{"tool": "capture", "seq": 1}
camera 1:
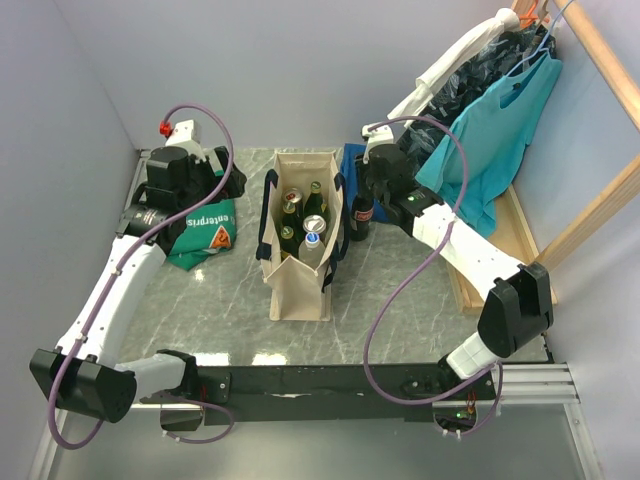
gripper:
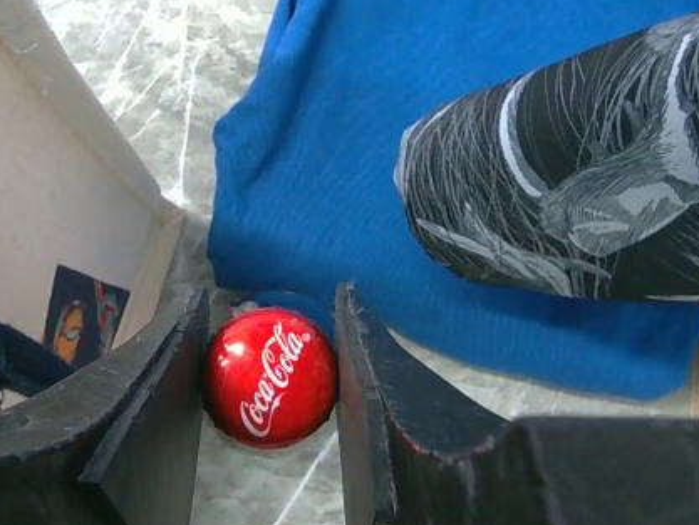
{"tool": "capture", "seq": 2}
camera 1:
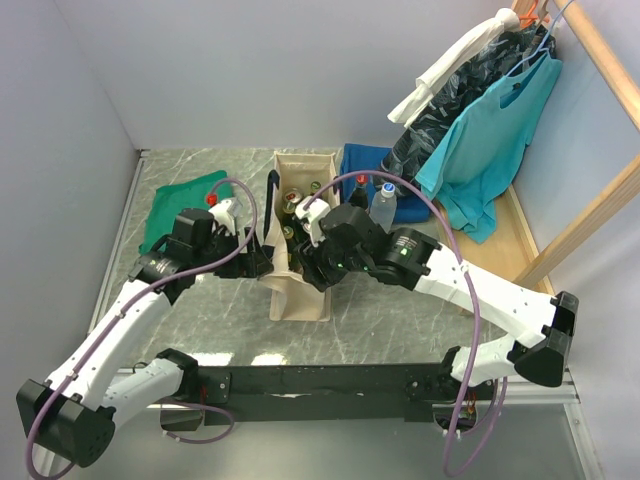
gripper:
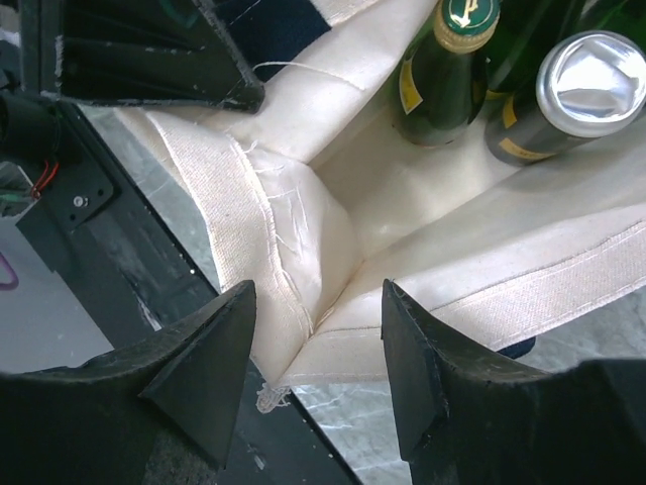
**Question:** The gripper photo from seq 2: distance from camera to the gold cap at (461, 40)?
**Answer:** 18.0 cm

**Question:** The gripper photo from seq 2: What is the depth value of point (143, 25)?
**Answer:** 13.4 cm

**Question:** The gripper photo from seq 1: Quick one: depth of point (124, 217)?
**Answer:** 28.8 cm

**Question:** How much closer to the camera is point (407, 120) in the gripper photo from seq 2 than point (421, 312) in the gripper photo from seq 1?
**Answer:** 6.6 cm

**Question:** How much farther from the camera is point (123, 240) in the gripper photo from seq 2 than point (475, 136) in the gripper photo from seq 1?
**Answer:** 19.6 cm

